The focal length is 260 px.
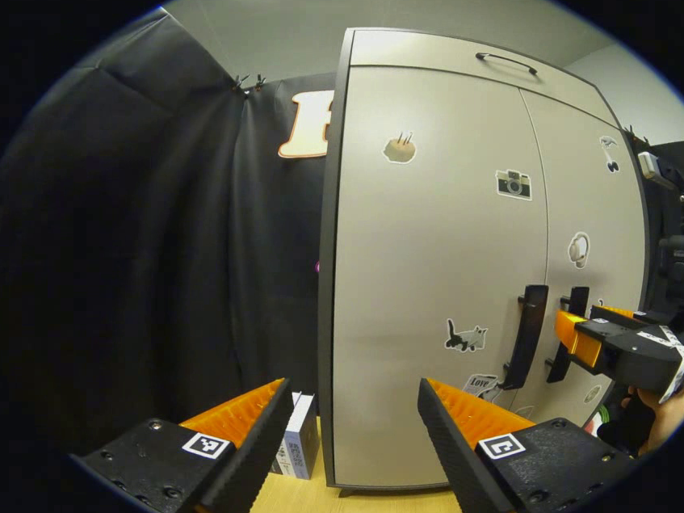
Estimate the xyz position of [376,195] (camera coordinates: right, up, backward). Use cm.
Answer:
(3.7, 7.5, -27.1)

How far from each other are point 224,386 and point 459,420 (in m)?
0.799

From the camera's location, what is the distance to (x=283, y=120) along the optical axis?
2.426 feet

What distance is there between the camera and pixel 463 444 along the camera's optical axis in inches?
2.39

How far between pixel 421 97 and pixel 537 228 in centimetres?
23.6

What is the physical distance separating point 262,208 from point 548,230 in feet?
2.345

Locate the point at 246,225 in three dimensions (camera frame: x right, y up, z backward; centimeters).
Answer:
(-29.2, 10.8, -74.7)

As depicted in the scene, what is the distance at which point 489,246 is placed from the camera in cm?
25.3

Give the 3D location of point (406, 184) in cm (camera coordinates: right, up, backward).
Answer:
(6.9, 9.0, -26.6)

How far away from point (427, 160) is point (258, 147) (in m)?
0.674

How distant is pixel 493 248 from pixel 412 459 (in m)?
0.370

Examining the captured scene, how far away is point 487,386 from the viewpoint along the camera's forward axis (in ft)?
0.824

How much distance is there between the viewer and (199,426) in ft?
0.238

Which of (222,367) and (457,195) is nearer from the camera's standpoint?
(457,195)

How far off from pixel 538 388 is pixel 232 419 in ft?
1.241

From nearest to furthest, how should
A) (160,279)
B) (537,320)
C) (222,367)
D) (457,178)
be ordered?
(537,320) → (457,178) → (160,279) → (222,367)

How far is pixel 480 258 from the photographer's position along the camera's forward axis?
0.254 m

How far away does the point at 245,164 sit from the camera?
75.2 centimetres

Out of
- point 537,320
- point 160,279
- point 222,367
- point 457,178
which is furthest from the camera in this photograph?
point 222,367

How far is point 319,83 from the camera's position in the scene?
72.6 centimetres

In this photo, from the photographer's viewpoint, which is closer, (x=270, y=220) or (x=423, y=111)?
(x=423, y=111)

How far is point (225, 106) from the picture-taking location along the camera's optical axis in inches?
25.31
